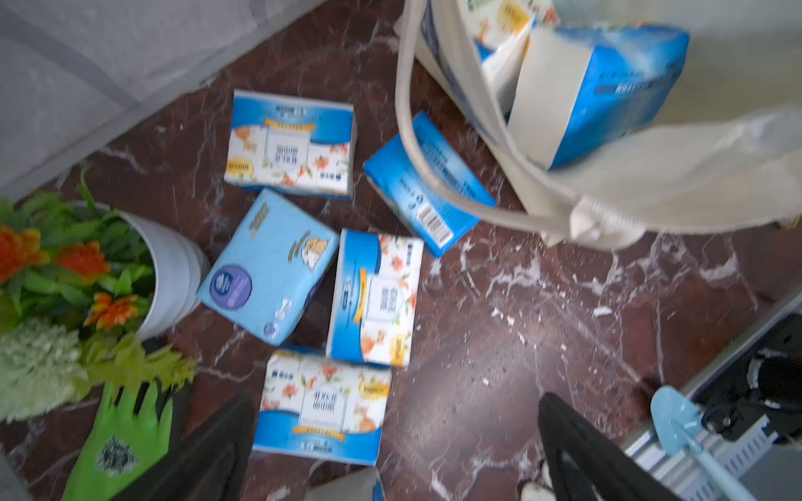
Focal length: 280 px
The lateral move that lines the hand up with the blue barcode pack near (430, 216) is 3.4 cm right.
Moving straight along its axis, the tool tip reaches the level of the flower-printed pack near (371, 326) after 17.0 cm.
The forward offset of the blue barcode pack near (430, 216) from the gripper's fingertips along the gripper's pointing direction is 23.0 cm.
The lateral shift required before the jaws line up with the flower-printed pack near (371, 326) is 2.9 cm left.
